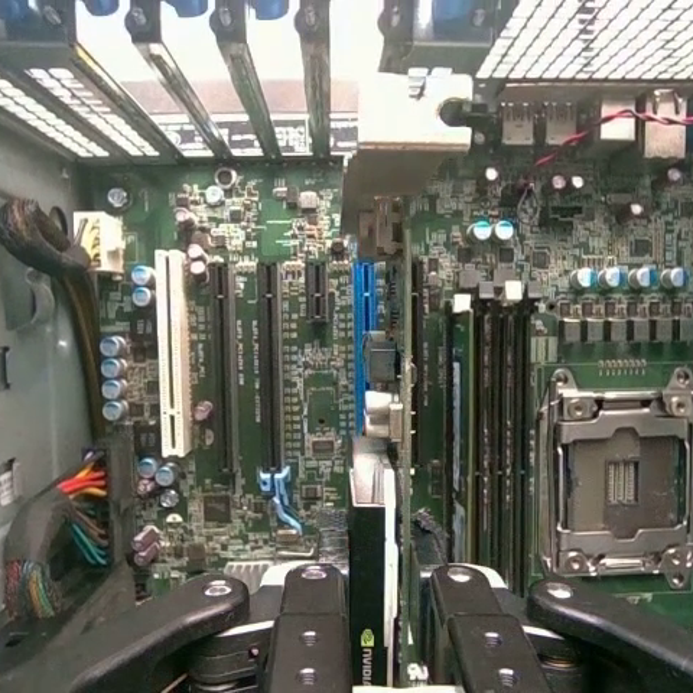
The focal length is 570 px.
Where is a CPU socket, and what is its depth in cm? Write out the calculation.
Position in the image: (618, 451)
Edges: (620, 390), (620, 573)
Span in the image = 573 − 390 = 183 px
True span ≈ 8.4 cm
Distance = focal length × true span ÷ span in the image = 570 × 8.4 ÷ 183 = 26.2 cm
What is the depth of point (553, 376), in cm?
25.0
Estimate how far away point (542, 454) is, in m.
0.253
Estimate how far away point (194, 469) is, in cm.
25.0
